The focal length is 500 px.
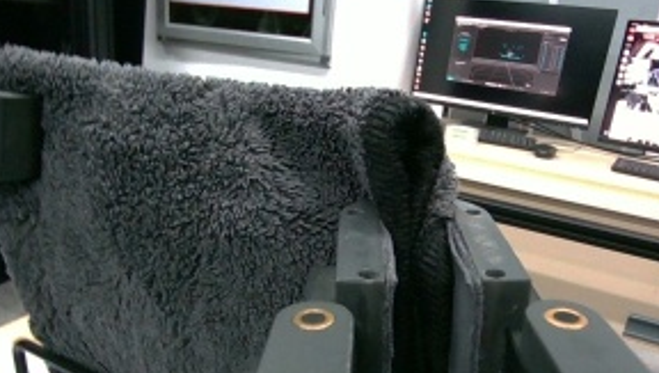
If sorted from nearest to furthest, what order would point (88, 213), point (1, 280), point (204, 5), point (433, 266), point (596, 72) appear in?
point (433, 266) < point (88, 213) < point (596, 72) < point (204, 5) < point (1, 280)

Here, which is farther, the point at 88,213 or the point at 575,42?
the point at 575,42

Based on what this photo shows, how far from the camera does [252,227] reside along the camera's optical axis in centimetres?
10.7

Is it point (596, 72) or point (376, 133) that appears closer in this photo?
point (376, 133)

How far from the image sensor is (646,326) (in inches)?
47.57

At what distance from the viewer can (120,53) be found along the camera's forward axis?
1.528m

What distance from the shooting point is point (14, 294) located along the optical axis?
1.863 m

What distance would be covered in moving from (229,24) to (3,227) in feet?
5.038

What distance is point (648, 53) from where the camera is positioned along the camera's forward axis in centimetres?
137.9

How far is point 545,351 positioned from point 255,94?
80 mm

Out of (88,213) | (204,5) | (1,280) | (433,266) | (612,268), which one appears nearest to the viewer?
(433,266)

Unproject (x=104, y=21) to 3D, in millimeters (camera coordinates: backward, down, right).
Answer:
(-1455, -459, -625)

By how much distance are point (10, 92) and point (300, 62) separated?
1.397 m

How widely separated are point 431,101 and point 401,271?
177.3 cm

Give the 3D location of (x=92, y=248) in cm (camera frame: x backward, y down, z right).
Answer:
(-14.2, 1.7, -6.5)

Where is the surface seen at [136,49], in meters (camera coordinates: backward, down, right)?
(-1.513, -0.399, -0.560)

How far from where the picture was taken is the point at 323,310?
6.8cm

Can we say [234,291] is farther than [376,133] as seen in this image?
Yes

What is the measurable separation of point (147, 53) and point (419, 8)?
3.096 feet

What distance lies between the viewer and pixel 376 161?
0.303 ft

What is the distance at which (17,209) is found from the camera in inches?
6.10

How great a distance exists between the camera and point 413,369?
90 millimetres

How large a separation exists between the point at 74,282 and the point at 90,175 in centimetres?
3.2
